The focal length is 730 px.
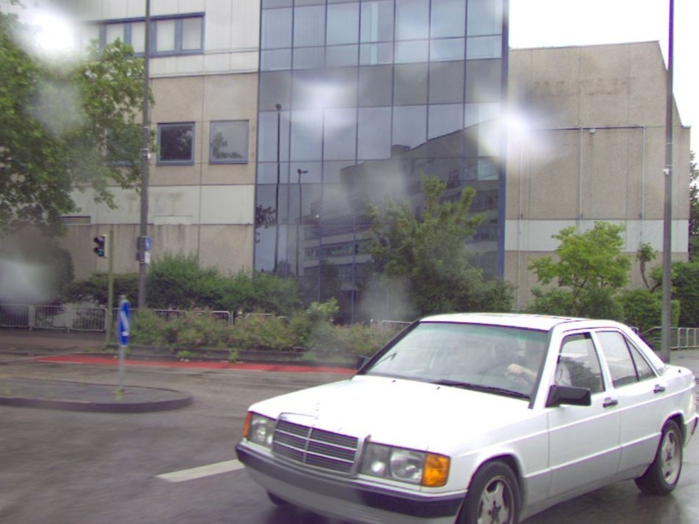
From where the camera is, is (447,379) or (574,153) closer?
(447,379)

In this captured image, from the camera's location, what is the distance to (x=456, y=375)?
5.43 metres

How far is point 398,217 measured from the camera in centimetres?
2359

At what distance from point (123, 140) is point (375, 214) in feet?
30.6

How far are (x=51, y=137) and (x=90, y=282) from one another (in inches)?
310

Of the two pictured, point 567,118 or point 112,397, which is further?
point 567,118

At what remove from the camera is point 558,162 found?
41909 millimetres

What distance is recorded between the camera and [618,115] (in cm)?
4185

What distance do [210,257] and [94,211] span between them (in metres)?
5.75

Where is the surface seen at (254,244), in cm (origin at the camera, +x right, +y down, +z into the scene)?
(-403, -73, 3052)

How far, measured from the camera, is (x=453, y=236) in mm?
24259

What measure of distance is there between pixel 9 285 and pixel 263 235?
10.5 m

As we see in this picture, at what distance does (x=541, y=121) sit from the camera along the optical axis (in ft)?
138

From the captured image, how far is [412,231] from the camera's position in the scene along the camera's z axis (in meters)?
23.6

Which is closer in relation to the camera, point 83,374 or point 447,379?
point 447,379

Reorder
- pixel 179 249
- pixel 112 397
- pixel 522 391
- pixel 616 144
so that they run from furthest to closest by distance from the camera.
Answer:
pixel 616 144, pixel 179 249, pixel 112 397, pixel 522 391

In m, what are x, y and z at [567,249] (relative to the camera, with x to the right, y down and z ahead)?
(6.97, -0.34, 25.55)

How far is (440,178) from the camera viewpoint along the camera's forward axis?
30.2 metres

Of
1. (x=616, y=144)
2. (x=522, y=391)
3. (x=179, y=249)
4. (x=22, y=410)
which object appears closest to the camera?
(x=522, y=391)

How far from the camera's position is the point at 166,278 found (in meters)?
24.3

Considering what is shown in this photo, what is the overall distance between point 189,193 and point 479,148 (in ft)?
39.1

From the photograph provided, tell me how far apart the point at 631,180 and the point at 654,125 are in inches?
115

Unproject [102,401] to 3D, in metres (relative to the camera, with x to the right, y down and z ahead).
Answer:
(-2.94, 1.61, 8.29)
